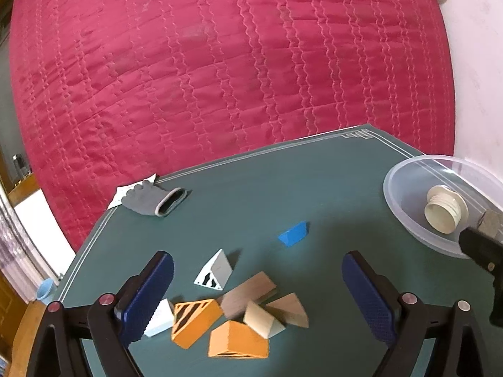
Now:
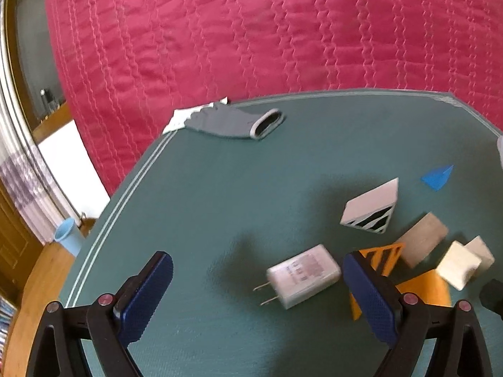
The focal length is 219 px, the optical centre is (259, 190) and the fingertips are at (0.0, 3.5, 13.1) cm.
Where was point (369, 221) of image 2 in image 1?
[207, 281]
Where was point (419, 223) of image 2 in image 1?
[246, 281]
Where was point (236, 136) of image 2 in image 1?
[149, 214]
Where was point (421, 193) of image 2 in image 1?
[270, 252]
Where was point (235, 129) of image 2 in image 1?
[149, 208]
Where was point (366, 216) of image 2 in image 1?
[202, 278]
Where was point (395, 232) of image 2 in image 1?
[231, 288]
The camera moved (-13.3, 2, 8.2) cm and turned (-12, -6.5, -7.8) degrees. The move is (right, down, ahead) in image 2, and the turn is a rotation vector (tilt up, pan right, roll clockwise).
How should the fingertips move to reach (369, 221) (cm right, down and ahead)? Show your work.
Match in image 1: (207, 281)
Lens distortion: too large to triangulate
Depth by eye ≈ 16.4 cm
Right of the camera ≈ 9.1 cm
Down from the camera ≈ 2.6 cm
Offset = (right, down, depth) − fingertips = (9.1, 2.6, 16.4) − (0.0, 3.5, 13.1) = (9.1, -0.9, 3.3) cm
Between the fingers? no
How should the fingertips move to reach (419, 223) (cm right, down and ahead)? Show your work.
Match in image 1: (246, 281)
Lens distortion: too large to triangulate
Depth by eye ≈ 14.7 cm
Right of the camera ≈ 13.4 cm
Down from the camera ≈ 2.8 cm
Offset = (right, down, depth) − fingertips = (13.4, 2.8, 14.7) − (0.0, 3.5, 13.1) = (13.4, -0.7, 1.6) cm
Between the fingers? no
